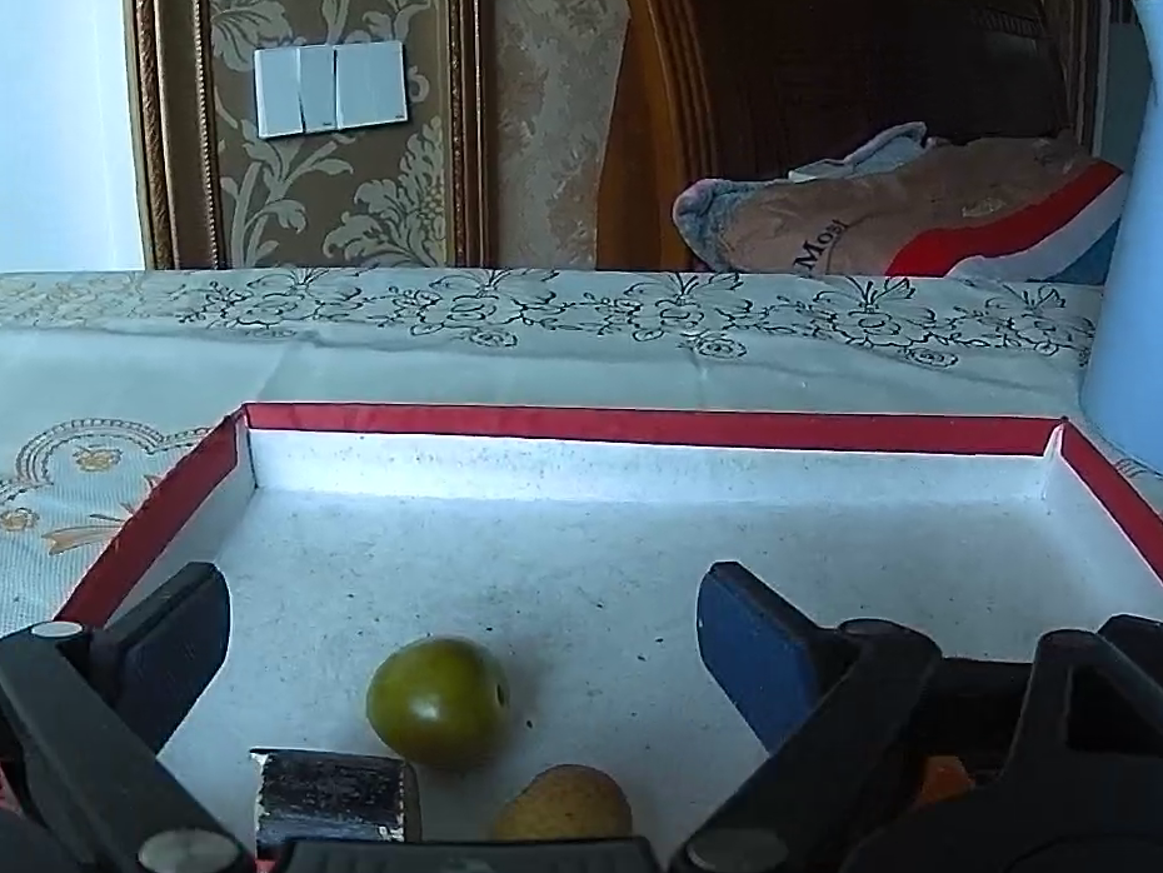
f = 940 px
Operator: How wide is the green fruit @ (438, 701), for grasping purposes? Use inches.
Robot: 1.3 inches or so.
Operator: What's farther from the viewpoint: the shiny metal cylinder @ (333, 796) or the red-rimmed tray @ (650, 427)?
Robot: the red-rimmed tray
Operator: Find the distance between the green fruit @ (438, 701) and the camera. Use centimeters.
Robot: Somewhere near 20.7 centimeters.
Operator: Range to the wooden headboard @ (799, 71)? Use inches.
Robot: It's about 52.3 inches away.
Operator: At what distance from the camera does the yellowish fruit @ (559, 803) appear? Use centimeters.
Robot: Roughly 16.6 centimeters from the viewpoint.
